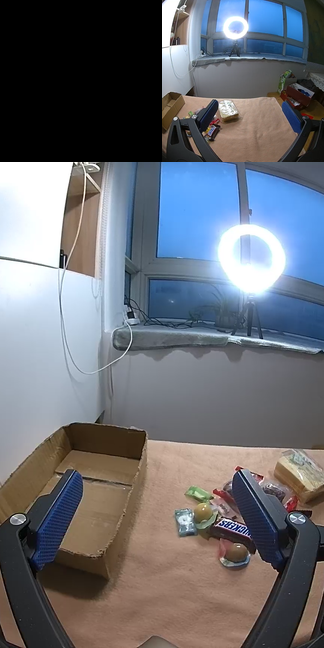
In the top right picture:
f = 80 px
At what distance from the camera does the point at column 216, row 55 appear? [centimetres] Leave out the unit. 109.5
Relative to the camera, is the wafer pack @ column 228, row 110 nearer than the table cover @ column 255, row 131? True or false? False
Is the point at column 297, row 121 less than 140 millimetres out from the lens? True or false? True
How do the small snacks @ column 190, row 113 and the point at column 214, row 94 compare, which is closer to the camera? small snacks @ column 190, row 113
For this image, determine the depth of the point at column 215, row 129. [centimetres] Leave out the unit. 24.5
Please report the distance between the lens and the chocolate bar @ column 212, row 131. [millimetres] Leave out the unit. 234
